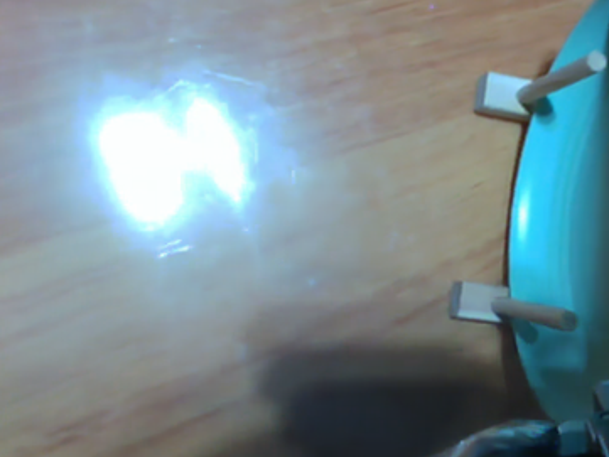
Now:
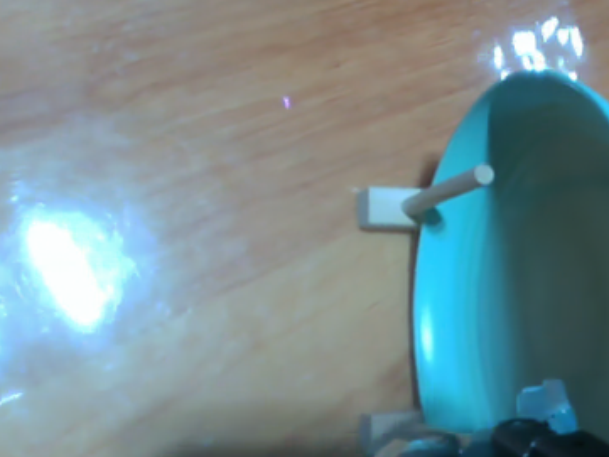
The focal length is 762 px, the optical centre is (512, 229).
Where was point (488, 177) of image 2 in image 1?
[600, 65]
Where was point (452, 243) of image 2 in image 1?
[559, 136]
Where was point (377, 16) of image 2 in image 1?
out of view
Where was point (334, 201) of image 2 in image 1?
[455, 83]
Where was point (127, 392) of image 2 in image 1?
[255, 224]
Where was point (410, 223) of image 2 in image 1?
[522, 112]
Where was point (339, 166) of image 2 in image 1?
[464, 50]
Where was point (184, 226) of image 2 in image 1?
[320, 86]
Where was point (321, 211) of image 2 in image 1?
[442, 90]
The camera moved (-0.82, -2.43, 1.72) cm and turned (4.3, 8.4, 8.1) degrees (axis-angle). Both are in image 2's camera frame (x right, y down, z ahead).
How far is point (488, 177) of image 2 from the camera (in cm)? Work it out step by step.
Match in image 1: (600, 65)
Lens distortion: small
With the camera's turn undone = (600, 65) rotated by (-4.3, -8.4, -8.1) degrees = (468, 122)
Shift in y = 122 - 177 = -55 px
Pixels from centre = 122 - 229 = -107 px
Depth = (focal length * move down - pixels from centre * move ahead) / shift = (762 * (-2.43) - (-107) * 1.72) / (-55) = (-1851.66 - (-184.04)) / (-55) = -1667.62 / (-55) = 30.3 cm
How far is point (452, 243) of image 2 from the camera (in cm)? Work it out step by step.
Match in image 1: (559, 136)
Lens distortion: small
With the camera's turn undone = (559, 136) rotated by (-4.3, -8.4, -8.1) degrees = (438, 196)
Shift in y = 196 - 243 = -47 px
Pixels from centre = 196 - 229 = -33 px
Depth = (focal length * move down - pixels from centre * move ahead) / shift = (762 * (-2.43) - (-33) * 1.72) / (-47) = (-1851.66 - (-56.76)) / (-47) = -1794.9 / (-47) = 38.2 cm
